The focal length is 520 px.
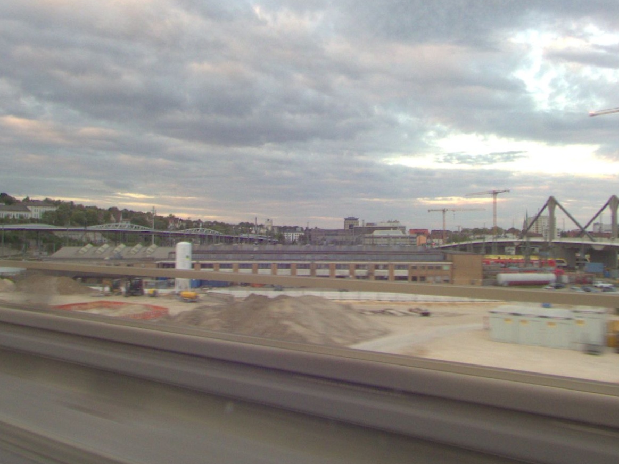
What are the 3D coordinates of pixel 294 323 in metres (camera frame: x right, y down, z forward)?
(-1.36, 7.66, 45.73)

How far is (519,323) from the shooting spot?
165 feet

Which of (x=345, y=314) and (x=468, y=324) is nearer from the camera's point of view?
(x=345, y=314)

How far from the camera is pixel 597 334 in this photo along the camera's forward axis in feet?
153

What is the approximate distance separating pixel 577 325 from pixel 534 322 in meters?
3.66

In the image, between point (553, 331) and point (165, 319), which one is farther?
point (165, 319)

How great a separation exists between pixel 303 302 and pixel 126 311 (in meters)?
29.4

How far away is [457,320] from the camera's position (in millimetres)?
69029

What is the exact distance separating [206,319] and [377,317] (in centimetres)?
2651

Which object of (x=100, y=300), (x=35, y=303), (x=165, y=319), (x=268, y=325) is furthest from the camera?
(x=100, y=300)

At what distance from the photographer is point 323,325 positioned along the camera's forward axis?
158 ft

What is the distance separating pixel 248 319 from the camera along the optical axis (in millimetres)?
48649

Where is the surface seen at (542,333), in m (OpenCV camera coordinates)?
(21.78, 9.16, 49.25)

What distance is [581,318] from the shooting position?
4751 centimetres

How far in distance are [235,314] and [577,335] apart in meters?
31.5

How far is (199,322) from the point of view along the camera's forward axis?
5215 centimetres

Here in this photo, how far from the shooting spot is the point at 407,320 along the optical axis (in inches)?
2697

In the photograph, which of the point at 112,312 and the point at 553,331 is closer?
the point at 553,331

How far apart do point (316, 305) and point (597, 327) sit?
25.6 meters

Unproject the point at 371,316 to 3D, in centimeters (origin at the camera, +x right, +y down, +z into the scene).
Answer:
(826, 1097, 7064)

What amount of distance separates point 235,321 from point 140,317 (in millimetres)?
20397

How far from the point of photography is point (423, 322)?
6607 centimetres

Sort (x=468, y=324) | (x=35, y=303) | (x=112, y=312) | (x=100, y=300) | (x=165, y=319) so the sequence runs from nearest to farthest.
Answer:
(x=35, y=303) → (x=165, y=319) → (x=468, y=324) → (x=112, y=312) → (x=100, y=300)
